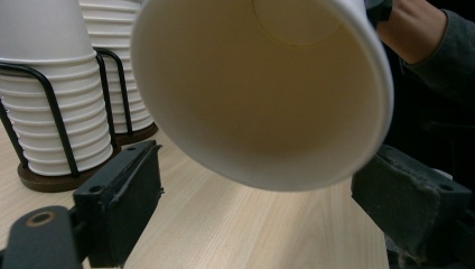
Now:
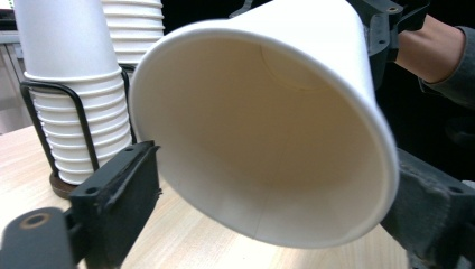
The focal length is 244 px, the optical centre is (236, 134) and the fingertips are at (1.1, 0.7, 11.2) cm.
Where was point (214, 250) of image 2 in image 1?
[196, 239]
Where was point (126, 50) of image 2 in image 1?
[101, 33]
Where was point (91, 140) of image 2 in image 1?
[64, 128]
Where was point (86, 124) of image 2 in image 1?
[58, 111]
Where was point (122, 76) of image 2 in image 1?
[97, 61]
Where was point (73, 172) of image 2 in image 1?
[44, 162]
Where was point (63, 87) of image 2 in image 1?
[30, 70]
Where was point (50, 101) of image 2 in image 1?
[16, 85]
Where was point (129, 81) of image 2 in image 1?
[105, 65]
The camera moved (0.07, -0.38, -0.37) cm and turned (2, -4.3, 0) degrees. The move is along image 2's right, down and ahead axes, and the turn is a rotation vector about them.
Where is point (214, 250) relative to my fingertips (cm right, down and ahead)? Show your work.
Same point in image 1: (196, 239)
Lens distortion: small
Without the rotation = (196, 239) rotated by (-2, 4.3, 0) degrees = (214, 248)
Parallax in y = 248 - 250 = -2 px, too small to triangulate
Depth ≈ 21.6 cm
Right of the camera = (x - centre x) × depth / focal length = (214 - 236) × 21.6 / 244 = -1.9 cm
Down from the camera = (y - centre y) × depth / focal length = (250 - 134) × 21.6 / 244 = 10.3 cm
From the fingertips = (right, down, depth) - fingertips = (-1.9, 10.3, 21.6) - (1.1, 0.7, 11.2) = (-3.0, 9.6, 10.4) cm
Would the fingertips close on that exact spot? no
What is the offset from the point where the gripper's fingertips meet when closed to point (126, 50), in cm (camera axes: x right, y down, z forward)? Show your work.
Same point in image 1: (101, 33)
Lens distortion: small
Without the rotation = (101, 33) rotated by (-2, 4.3, 0) degrees = (126, 46)
Parallax in y = 46 - 50 = -4 px, too small to triangulate
Depth ≈ 29.6 cm
Right of the camera ≈ -13.5 cm
Down from the camera ≈ -10.2 cm
From the fingertips = (right, down, depth) - fingertips = (-13.5, -10.2, 29.6) - (1.1, 0.7, 11.2) = (-14.6, -10.9, 18.4) cm
Would the fingertips close on that exact spot? no
